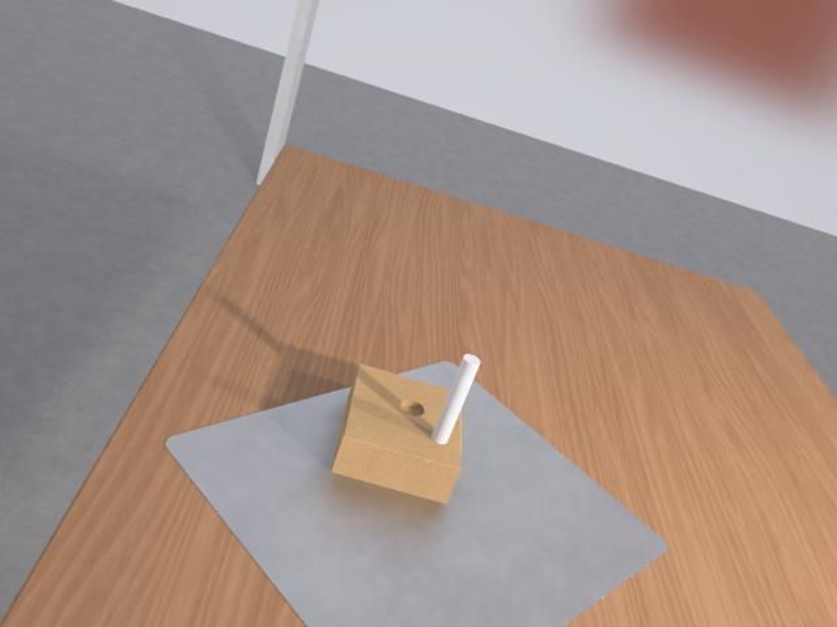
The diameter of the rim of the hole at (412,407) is 17 mm.
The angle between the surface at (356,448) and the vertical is 0°.
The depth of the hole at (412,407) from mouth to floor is 5 mm.
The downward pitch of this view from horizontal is 28°.
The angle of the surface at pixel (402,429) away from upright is 90°.
